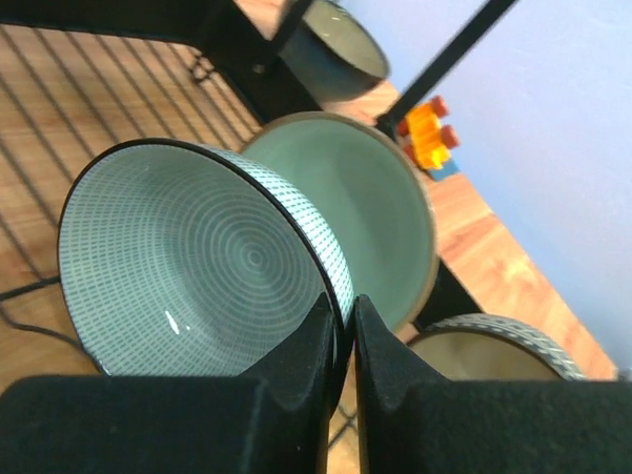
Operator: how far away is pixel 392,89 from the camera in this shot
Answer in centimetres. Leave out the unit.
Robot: 64.6
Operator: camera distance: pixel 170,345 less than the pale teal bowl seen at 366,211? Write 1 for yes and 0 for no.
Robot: 1
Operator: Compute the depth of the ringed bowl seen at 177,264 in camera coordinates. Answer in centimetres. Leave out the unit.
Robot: 18.2
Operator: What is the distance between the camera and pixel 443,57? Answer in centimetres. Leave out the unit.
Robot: 24.8
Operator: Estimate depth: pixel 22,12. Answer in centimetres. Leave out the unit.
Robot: 27.2
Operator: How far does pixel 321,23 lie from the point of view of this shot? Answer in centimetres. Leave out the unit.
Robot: 46.1
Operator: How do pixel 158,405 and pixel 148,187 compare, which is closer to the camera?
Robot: pixel 158,405
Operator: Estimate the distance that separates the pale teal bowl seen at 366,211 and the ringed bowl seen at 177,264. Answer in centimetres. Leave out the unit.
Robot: 9.2
